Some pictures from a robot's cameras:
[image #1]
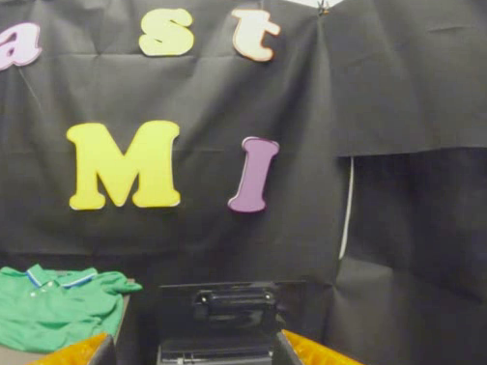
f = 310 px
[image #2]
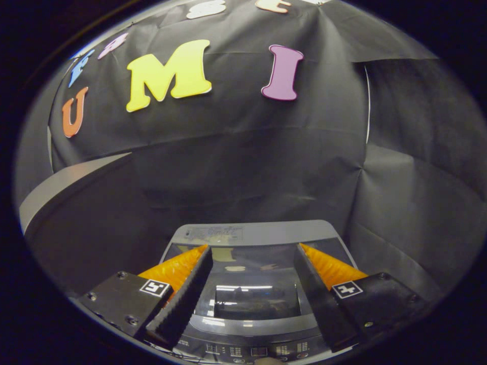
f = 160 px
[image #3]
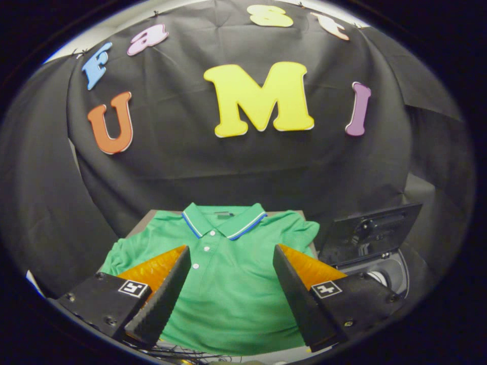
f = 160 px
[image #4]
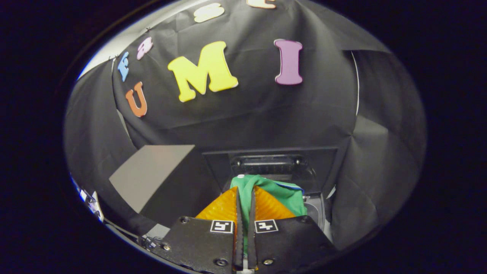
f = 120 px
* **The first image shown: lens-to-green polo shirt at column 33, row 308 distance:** 0.380 m
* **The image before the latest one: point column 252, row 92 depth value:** 0.475 m
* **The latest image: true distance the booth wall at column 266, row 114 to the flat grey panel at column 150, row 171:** 0.591 m
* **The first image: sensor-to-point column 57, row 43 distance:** 0.831 m
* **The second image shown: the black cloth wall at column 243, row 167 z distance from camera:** 0.603 m
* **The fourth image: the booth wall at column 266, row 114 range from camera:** 0.623 m
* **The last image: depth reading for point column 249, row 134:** 0.696 m
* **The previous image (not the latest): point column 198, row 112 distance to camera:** 0.516 m
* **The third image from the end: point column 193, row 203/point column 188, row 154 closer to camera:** point column 188, row 154
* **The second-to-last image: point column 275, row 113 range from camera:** 0.517 m
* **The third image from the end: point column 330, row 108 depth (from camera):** 0.466 m
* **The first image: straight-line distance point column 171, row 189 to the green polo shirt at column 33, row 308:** 0.636 m
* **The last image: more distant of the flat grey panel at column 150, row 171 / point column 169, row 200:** the flat grey panel at column 150, row 171
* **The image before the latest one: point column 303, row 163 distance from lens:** 0.622 m
